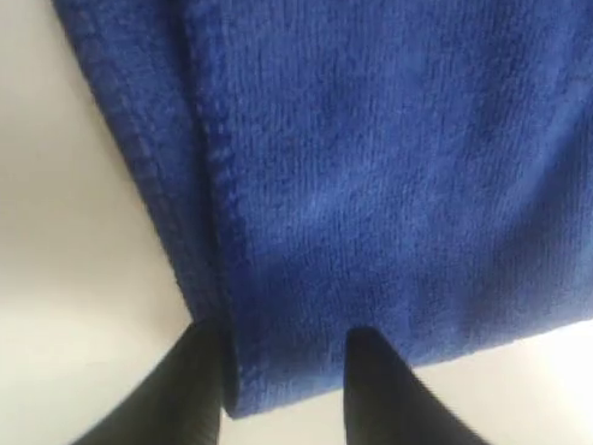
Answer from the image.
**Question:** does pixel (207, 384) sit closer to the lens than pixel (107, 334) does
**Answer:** yes

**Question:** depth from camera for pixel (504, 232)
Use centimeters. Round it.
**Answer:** 14 centimetres

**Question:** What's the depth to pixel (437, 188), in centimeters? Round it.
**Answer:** 13 centimetres

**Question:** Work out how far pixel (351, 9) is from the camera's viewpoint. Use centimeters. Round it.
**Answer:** 11 centimetres

